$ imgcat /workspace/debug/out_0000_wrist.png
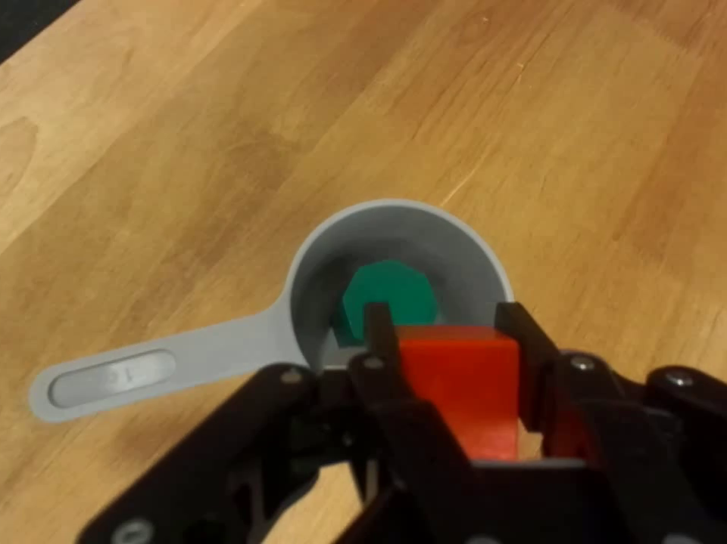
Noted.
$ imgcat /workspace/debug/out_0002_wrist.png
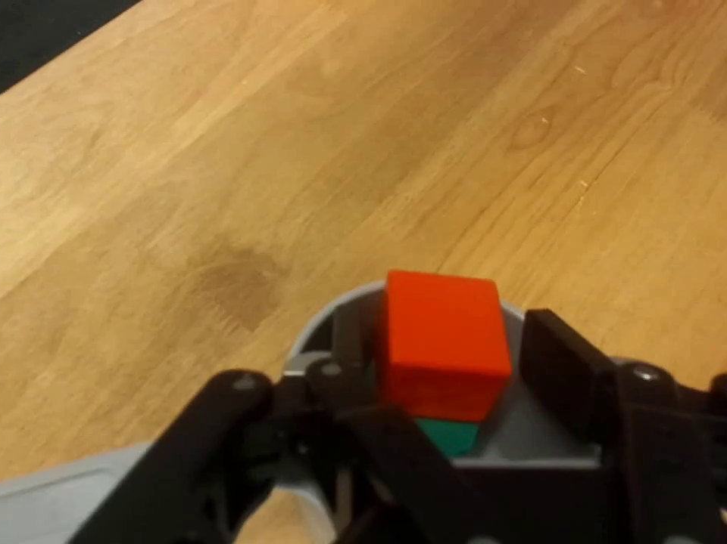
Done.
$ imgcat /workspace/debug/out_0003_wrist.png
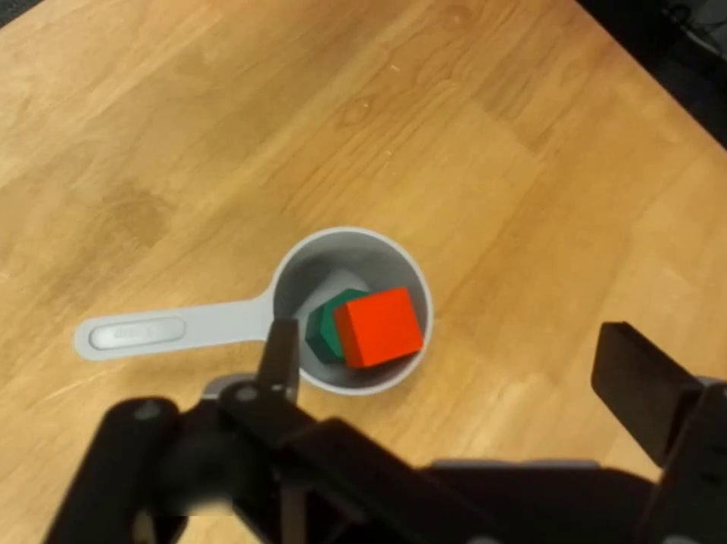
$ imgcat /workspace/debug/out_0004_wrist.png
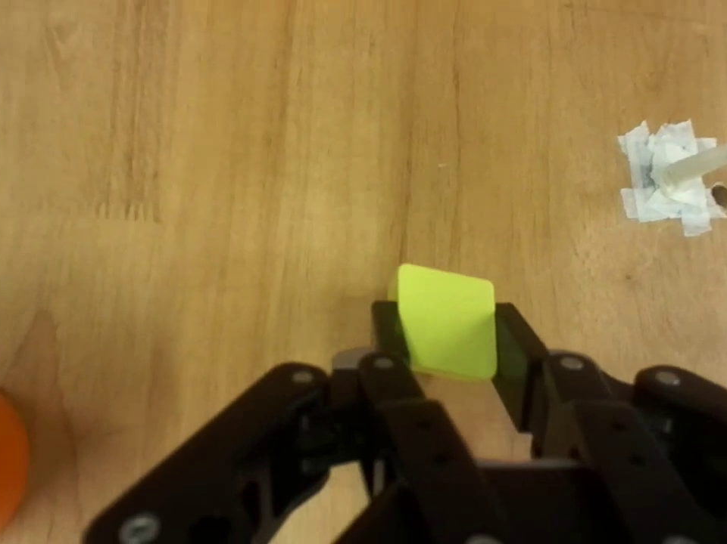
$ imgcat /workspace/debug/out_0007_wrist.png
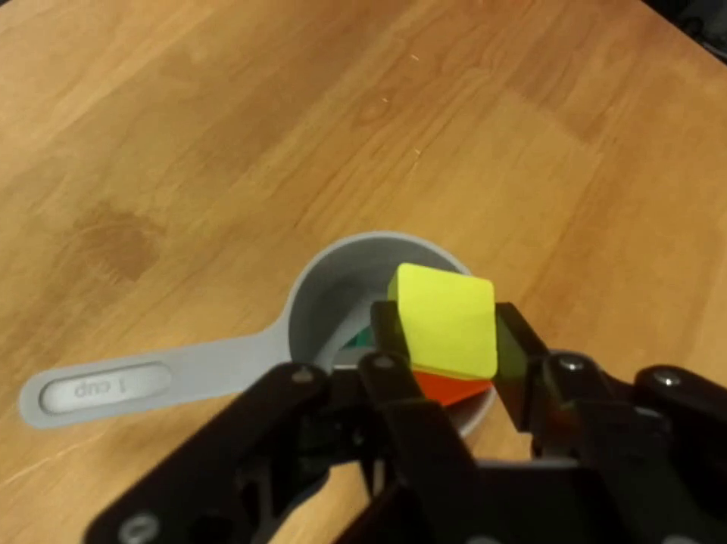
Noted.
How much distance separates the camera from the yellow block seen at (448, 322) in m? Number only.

0.162

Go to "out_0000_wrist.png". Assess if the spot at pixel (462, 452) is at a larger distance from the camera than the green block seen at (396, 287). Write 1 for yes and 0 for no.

0

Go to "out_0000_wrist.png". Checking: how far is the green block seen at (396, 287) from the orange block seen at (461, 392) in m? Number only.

0.079

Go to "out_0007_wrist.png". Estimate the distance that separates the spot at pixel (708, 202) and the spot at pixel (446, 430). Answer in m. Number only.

0.344

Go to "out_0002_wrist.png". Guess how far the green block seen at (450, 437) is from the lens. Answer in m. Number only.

0.164

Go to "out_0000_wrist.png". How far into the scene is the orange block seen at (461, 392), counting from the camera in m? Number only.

0.148

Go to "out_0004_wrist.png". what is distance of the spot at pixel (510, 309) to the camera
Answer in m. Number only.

0.161

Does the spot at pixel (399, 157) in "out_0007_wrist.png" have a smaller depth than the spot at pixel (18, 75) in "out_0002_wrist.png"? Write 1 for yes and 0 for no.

1

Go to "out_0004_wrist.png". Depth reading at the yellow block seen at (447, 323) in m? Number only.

0.161

